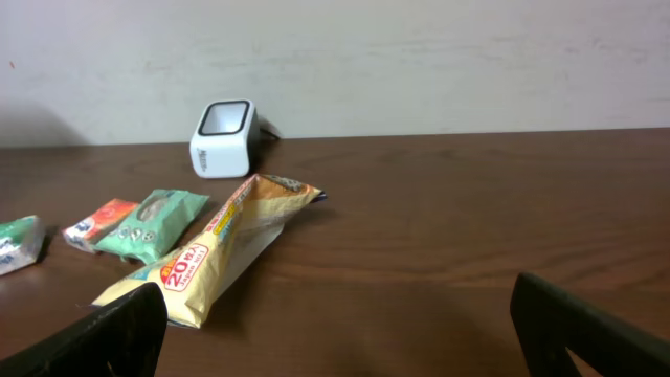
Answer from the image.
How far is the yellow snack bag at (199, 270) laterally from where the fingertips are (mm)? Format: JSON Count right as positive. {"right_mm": -98}
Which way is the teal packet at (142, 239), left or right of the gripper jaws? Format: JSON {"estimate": "left"}
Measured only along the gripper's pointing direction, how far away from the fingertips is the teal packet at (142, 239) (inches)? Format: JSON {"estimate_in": 9.0}
